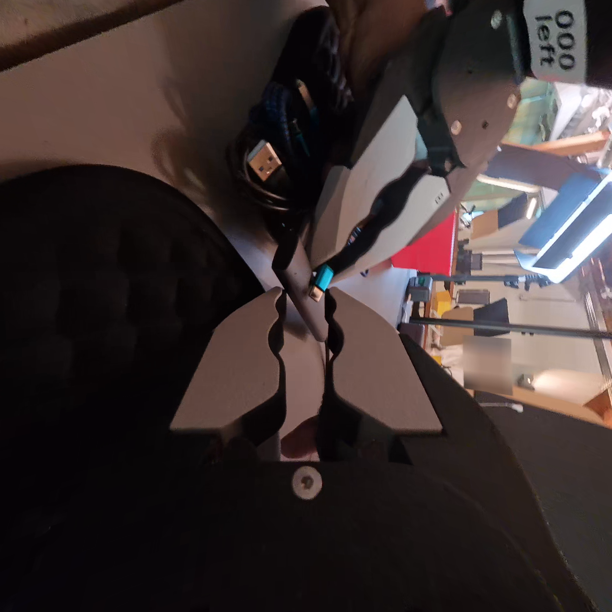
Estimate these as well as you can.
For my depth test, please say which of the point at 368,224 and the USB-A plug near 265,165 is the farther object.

It's the point at 368,224.

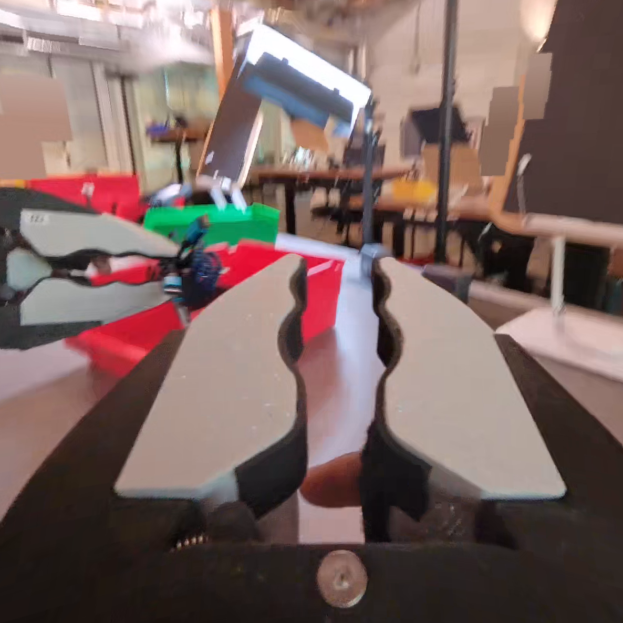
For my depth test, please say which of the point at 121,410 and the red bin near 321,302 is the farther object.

It's the red bin near 321,302.

